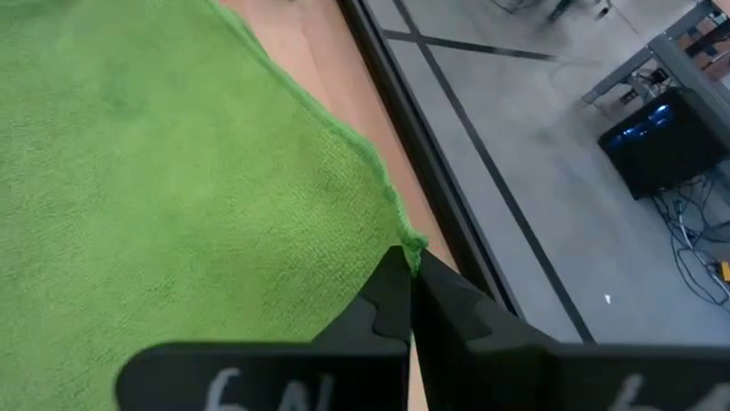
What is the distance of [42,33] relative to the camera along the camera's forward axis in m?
0.22

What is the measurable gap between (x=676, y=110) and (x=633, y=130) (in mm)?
232

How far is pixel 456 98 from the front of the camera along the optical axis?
193.5 centimetres

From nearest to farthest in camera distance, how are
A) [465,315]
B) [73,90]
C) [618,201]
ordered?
[465,315] → [73,90] → [618,201]

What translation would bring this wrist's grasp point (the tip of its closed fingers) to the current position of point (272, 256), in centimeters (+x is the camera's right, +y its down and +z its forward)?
(-6.1, 0.9, 9.3)

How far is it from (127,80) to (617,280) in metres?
2.10

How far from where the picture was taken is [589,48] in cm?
322.8

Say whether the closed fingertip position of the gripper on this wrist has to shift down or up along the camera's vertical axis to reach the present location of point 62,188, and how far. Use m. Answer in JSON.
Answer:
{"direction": "up", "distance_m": 0.027}

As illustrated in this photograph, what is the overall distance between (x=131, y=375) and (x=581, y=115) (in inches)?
117.05

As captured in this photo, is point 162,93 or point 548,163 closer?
point 162,93

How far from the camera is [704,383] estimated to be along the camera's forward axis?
0.04 meters

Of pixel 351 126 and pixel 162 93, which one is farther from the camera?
pixel 351 126

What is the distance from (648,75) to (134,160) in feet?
10.18

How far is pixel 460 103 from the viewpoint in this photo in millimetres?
1935

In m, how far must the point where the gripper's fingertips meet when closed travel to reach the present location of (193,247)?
0.13

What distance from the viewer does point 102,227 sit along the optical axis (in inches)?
7.29

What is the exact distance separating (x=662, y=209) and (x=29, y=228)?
297.1 centimetres

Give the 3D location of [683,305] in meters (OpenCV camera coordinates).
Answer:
(1.661, 0.516, 1.906)

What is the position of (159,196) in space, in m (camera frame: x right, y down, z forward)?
(-0.114, -0.005, 0.203)

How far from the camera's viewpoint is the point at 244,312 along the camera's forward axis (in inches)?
7.36

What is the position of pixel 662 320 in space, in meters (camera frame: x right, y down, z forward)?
(1.436, 0.550, 1.767)

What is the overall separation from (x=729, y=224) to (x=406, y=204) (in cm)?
303.6

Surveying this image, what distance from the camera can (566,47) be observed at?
3.04 meters

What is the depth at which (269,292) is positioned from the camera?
193mm

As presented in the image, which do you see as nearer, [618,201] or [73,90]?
[73,90]

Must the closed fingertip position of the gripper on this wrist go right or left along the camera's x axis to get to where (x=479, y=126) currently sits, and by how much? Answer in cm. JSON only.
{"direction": "right", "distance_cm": 58.1}

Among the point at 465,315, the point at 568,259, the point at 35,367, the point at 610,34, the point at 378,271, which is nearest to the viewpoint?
the point at 465,315
